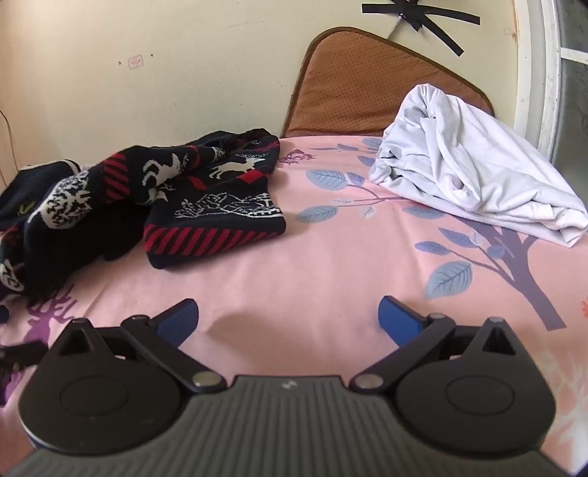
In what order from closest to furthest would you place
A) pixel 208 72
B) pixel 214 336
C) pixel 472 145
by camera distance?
pixel 214 336, pixel 472 145, pixel 208 72

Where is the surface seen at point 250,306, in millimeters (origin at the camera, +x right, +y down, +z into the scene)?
(-18, 32, 152)

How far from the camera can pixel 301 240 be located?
19.3 cm

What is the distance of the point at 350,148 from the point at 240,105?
186 mm

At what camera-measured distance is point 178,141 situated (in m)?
0.434

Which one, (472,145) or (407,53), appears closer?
(472,145)

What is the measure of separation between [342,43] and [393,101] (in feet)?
0.373

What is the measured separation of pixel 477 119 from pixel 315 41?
244 mm

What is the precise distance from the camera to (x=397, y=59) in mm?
297

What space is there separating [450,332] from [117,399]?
0.318 ft

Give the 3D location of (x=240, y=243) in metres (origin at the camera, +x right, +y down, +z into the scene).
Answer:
(-0.030, -0.005, 0.194)

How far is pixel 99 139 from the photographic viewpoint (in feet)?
1.440

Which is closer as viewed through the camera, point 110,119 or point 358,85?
point 358,85

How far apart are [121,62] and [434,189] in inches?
20.45

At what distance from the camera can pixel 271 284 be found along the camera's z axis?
16.4cm

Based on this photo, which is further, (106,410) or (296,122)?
(296,122)

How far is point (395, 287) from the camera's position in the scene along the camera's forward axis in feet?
0.509

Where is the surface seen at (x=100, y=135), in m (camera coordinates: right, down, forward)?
(-0.370, -0.232, 0.433)

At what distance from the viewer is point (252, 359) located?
12.6 centimetres

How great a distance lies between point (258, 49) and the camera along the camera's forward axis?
32.6 cm

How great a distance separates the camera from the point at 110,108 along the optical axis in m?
0.396

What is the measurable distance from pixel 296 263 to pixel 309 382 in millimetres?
119

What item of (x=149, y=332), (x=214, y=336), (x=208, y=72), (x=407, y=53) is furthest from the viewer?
(x=208, y=72)
